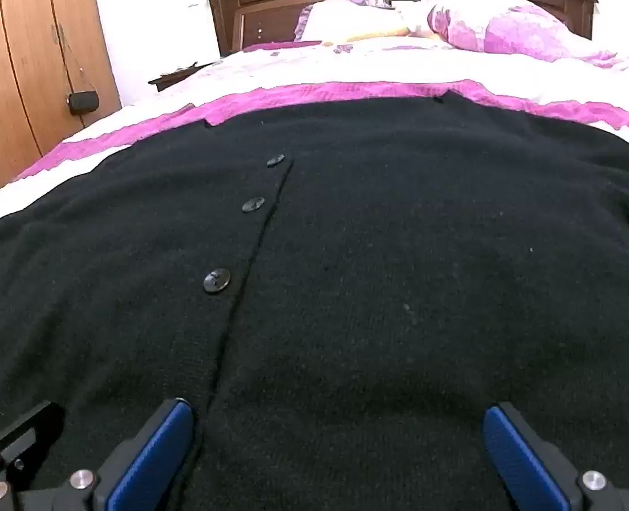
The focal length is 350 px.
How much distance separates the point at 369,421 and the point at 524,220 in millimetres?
120

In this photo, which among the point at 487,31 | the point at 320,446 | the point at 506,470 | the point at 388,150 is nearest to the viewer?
the point at 506,470

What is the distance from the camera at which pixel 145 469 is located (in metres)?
0.066

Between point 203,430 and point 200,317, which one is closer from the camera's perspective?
point 203,430

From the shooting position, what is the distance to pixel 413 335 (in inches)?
4.14

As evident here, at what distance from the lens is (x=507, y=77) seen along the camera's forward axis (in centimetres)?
39.8

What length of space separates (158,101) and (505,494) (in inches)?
38.36

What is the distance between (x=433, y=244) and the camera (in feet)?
0.456

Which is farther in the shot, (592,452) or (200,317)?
(200,317)

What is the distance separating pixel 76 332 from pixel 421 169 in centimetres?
20.0

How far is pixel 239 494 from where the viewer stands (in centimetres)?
7.6

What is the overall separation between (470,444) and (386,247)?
0.279ft

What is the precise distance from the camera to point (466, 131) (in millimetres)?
229

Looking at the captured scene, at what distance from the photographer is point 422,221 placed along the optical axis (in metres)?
0.153

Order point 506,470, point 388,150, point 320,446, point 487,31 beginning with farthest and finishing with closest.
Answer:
1. point 487,31
2. point 388,150
3. point 320,446
4. point 506,470

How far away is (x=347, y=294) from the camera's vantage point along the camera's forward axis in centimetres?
12.4

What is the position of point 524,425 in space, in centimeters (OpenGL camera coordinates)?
(5.3, -4.1, -6.8)

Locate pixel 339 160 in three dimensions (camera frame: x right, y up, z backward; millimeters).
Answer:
(15, 60, -214)

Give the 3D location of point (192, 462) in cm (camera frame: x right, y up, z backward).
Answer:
(-3.8, -6.0, -8.6)

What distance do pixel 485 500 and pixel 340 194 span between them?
0.153 m

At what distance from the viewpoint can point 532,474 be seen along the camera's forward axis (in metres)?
0.054

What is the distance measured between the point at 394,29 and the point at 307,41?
1.415 feet

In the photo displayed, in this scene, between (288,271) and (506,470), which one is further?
(288,271)
